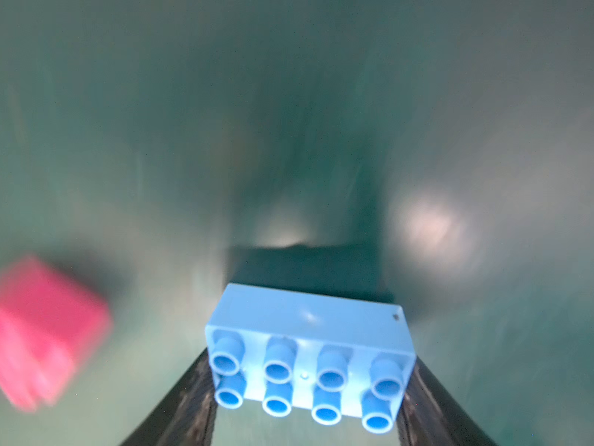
which farther the surface at (532, 328) vs the surface at (328, 142) ... The surface at (532, 328).
the surface at (431, 42) distance to camera ... 59 millimeters.
the surface at (489, 132) z distance from camera ... 67 millimeters.
d(the surface at (431, 42), the surface at (334, 113)) ... 27 millimeters.
the surface at (75, 25) camera distance ... 63 millimeters.
the surface at (334, 113) camera range ... 67 millimeters.
the surface at (338, 113) depth ... 67 millimeters.
